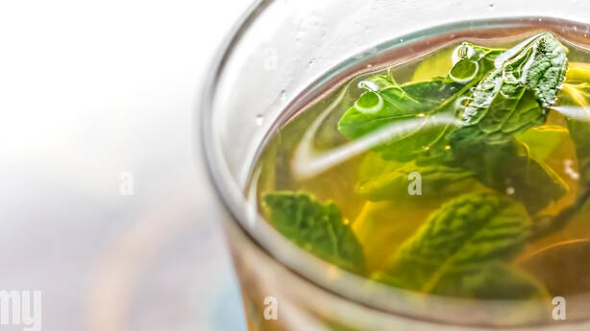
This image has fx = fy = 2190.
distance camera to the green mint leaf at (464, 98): 266 mm.
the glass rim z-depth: 225 mm.
